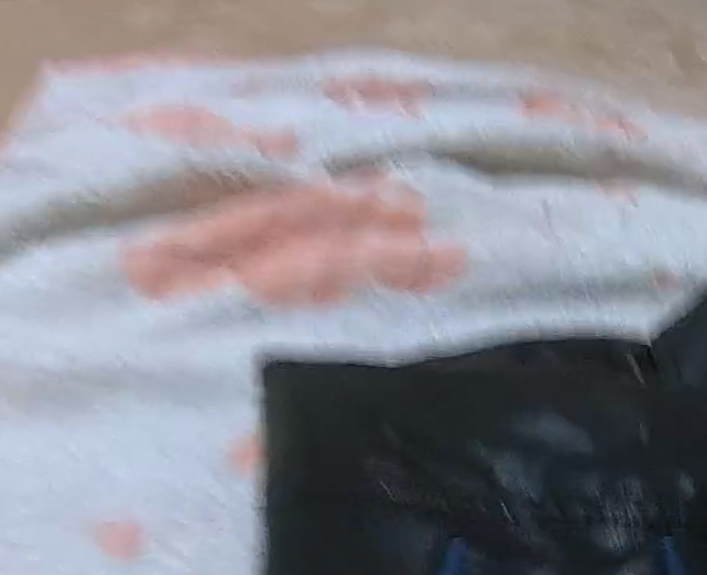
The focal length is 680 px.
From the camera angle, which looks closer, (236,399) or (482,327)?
(236,399)

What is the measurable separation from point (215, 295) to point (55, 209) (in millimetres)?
95

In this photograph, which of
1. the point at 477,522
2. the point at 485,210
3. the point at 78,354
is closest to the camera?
the point at 477,522

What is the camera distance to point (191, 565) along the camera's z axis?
189 mm

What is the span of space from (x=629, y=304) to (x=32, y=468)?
0.261 meters

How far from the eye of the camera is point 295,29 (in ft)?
1.798

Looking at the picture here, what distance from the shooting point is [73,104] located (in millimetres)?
386

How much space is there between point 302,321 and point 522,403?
10.9cm

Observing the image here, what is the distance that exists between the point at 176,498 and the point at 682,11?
39.80 inches

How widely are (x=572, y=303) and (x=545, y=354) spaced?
5.9 cm

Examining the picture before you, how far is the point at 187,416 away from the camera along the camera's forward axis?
0.759 feet

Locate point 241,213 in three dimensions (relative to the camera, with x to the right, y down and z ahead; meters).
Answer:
(-0.051, -0.034, 0.303)

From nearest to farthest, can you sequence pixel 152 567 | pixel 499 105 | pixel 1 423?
pixel 152 567, pixel 1 423, pixel 499 105

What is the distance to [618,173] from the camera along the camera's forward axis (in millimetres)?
385

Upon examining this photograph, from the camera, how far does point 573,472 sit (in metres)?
0.172

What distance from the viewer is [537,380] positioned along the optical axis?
198 mm

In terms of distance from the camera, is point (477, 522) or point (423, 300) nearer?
point (477, 522)

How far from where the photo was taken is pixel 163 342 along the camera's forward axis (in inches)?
10.08

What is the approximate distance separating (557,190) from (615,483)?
0.754 feet

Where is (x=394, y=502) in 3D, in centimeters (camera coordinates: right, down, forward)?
(1.0, 5.7, 17.4)

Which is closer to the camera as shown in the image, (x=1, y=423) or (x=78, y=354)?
(x=1, y=423)

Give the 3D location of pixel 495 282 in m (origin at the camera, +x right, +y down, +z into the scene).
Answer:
(0.062, -0.002, 0.294)

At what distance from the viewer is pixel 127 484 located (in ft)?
0.681
